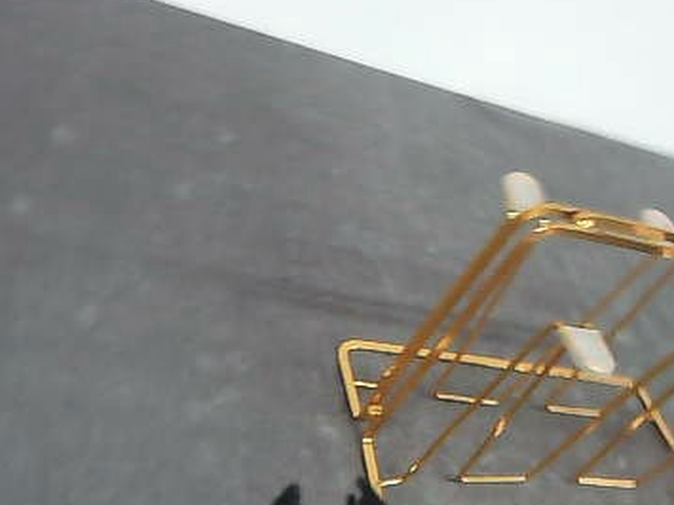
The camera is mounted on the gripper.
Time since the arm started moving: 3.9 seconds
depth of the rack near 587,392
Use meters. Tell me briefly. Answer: In camera coordinates, the rack near 587,392 has a depth of 0.575 m.
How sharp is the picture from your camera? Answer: Somewhat blurry and grainy
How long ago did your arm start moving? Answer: 3.9 seconds
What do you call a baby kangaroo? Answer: A joey
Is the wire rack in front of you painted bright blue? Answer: No, the wire rack is gold-coloured.
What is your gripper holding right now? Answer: Nothing that can be seen
